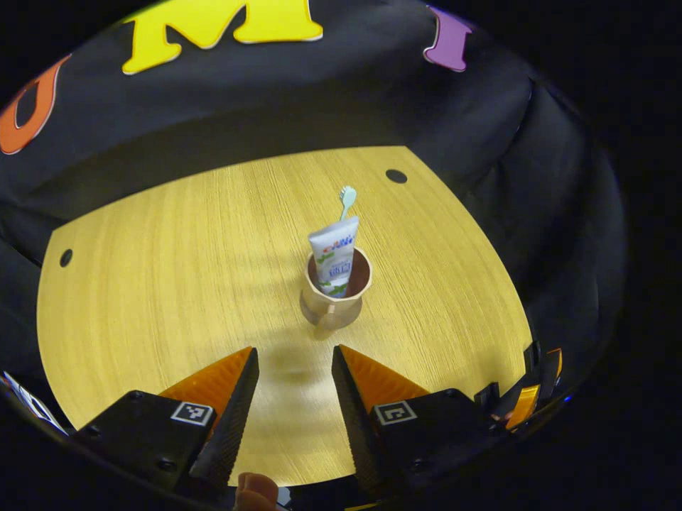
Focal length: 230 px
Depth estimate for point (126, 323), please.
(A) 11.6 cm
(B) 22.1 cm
(B) 22.1 cm
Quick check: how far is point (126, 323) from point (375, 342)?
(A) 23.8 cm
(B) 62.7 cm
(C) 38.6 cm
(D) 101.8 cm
(C) 38.6 cm
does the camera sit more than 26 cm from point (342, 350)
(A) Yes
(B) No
(B) No
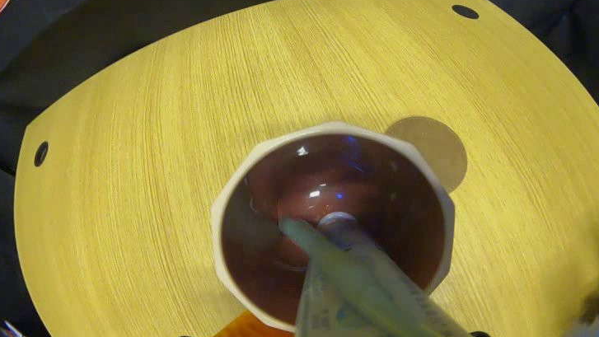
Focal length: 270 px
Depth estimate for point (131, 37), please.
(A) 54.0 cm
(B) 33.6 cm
(B) 33.6 cm
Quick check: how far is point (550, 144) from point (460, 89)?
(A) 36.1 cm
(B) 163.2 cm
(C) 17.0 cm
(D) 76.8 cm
(C) 17.0 cm
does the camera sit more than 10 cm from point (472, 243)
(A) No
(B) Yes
(B) Yes
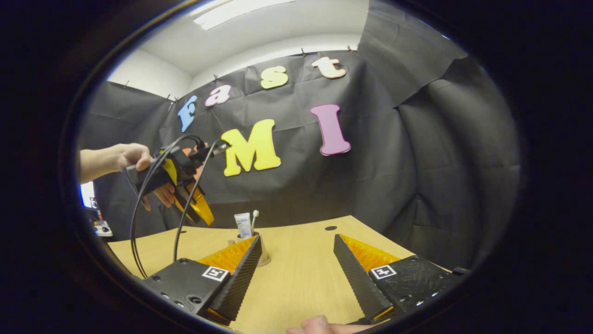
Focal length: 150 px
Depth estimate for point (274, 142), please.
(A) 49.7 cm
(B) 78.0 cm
(B) 78.0 cm
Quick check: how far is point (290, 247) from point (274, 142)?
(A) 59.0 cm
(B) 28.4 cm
(A) 59.0 cm
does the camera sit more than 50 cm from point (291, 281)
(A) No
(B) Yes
(A) No
